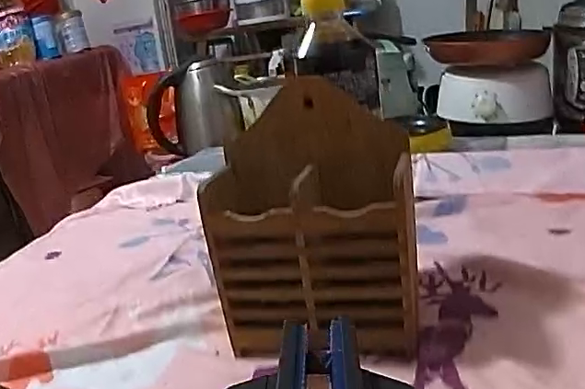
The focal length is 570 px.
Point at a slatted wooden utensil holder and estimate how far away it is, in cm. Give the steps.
Position in the image: (316, 238)
Opposite edges: (302, 76), (310, 334)
Size in pixels = sqrt((310 - 302)^2 + (334 - 76)^2) = 258 px
Actual size ≈ 19.1 cm
Depth = focal length * actual size / size in pixels = 570 * 19.1 / 258 = 42.2 cm
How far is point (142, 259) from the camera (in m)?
0.622
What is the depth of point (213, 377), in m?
0.397
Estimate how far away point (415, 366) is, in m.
0.377
